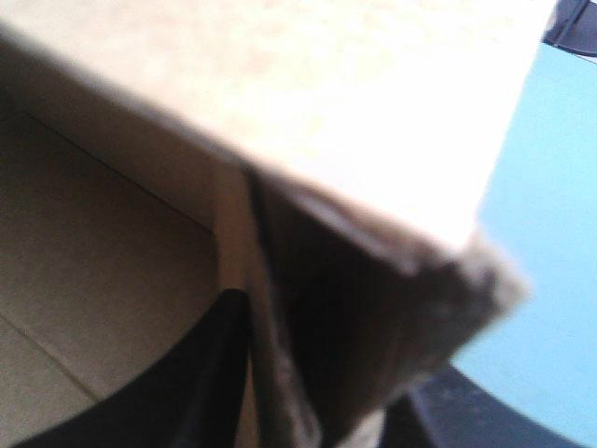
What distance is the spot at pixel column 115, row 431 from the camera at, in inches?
~2.4 in.
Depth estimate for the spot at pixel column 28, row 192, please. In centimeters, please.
~28.4 cm.
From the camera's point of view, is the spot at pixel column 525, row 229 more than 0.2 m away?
Yes.
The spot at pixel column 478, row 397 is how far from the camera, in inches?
~2.9 in.
